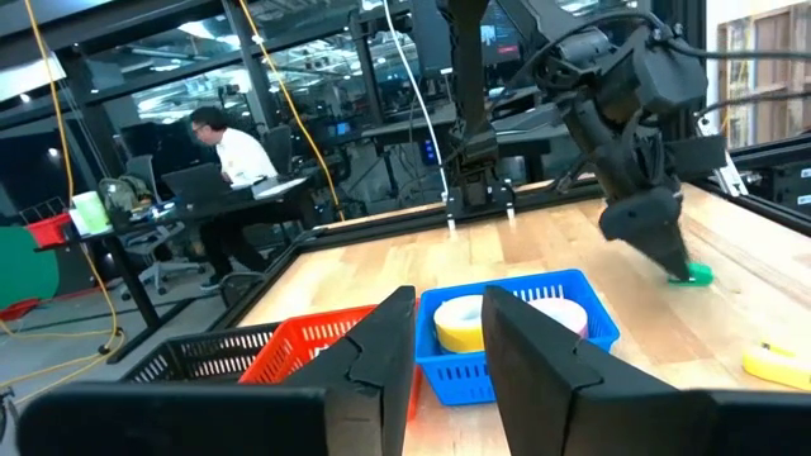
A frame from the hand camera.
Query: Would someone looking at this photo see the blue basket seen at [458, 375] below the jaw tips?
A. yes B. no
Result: A.
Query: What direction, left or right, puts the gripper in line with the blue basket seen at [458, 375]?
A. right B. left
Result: A.
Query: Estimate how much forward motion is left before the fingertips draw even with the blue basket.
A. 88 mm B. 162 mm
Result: B.
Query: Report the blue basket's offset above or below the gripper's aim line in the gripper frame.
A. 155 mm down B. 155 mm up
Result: A.
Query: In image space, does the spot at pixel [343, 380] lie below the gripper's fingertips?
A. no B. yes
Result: B.
